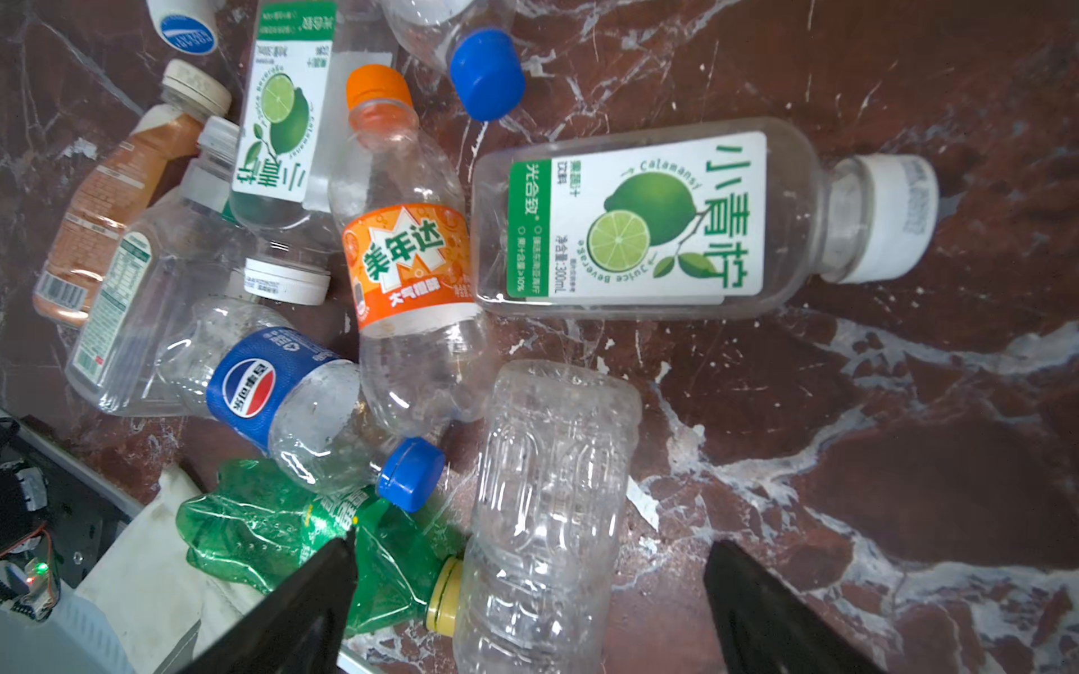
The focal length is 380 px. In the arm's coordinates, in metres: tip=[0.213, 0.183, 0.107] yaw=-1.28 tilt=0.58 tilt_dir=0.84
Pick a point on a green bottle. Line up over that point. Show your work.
Green bottle: at (280, 526)
Going straight down, the gripper lands at: (560, 493)
Error right in the image ≈ -0.153 m
Error up in the image ≈ -0.037 m
Image right, in the arm's axes = (cos(yaw), sin(yaw)) = (cos(-1.28), sin(-1.28)) = (0.287, -0.958)
Image up, in the arm's axes = (-sin(yaw), cos(yaw)) = (0.958, 0.287)
Move = error right · image right + error up · image up = -0.153 · (0.287, -0.958) + (-0.037) · (0.958, 0.287) = (-0.079, 0.136) m
Goal = tip + move = (0.213, 0.183) + (-0.079, 0.136) = (0.134, 0.319) m
Length of the move = √((-0.079)² + 0.136²) = 0.157 m
Lined up to begin with (within 0.02 m)? 0.157 ≥ 0.02, so no
